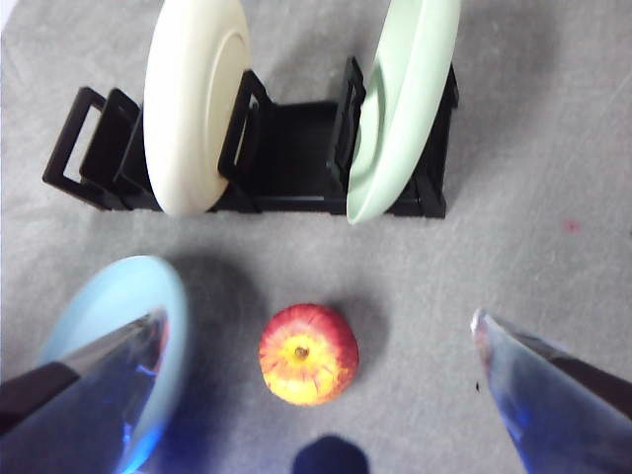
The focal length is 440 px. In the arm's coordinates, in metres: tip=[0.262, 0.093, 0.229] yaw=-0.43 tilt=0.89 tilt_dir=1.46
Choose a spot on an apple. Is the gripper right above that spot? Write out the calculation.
Apple: pixel (308, 353)
Where the gripper would land: (433, 402)
Gap right in the image: about -0.073 m
Gap up in the image: about 0.028 m
Image right, in the arm's axes = (cos(yaw), sin(yaw)) = (cos(-0.43), sin(-0.43)) = (0.909, -0.417)
Image up, in the arm's axes = (-sin(yaw), cos(yaw)) = (0.417, 0.909)
Move = gap right * image right + gap up * image up = -0.073 * (0.909, -0.417) + 0.028 * (0.417, 0.909) = (-0.055, 0.056) m
Target = tip + move = (0.262, 0.093) + (-0.055, 0.056) = (0.207, 0.149) m
Distance to move = sqrt((-0.055)^2 + 0.056^2) = 0.078 m
Lined up (within 0.02 m)? 0.078 >= 0.02, so no
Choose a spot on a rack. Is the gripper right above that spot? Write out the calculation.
Rack: pixel (286, 159)
Where the gripper would land: (433, 402)
Gap right in the image: about -0.118 m
Gap up in the image: about 0.228 m
Image right, in the arm's axes = (cos(yaw), sin(yaw)) = (cos(-0.43), sin(-0.43)) = (0.909, -0.417)
Image up, in the arm's axes = (-sin(yaw), cos(yaw)) = (0.417, 0.909)
Move = gap right * image right + gap up * image up = -0.118 * (0.909, -0.417) + 0.228 * (0.417, 0.909) = (-0.012, 0.256) m
Target = tip + move = (0.262, 0.093) + (-0.012, 0.256) = (0.250, 0.349) m
Distance to move = sqrt((-0.012)^2 + 0.256^2) = 0.256 m
Lined up (within 0.02 m)? 0.256 >= 0.02, so no
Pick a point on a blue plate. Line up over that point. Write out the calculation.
Blue plate: pixel (117, 294)
Where the gripper would land: (433, 402)
Gap right in the image: about -0.301 m
Gap up in the image: about 0.109 m
Image right, in the arm's axes = (cos(yaw), sin(yaw)) = (cos(-0.43), sin(-0.43)) = (0.909, -0.417)
Image up, in the arm's axes = (-sin(yaw), cos(yaw)) = (0.417, 0.909)
Move = gap right * image right + gap up * image up = -0.301 * (0.909, -0.417) + 0.109 * (0.417, 0.909) = (-0.228, 0.225) m
Target = tip + move = (0.262, 0.093) + (-0.228, 0.225) = (0.034, 0.318) m
Distance to move = sqrt((-0.228)^2 + 0.225^2) = 0.320 m
Already lined up (within 0.02 m)? 0.320 >= 0.02, so no
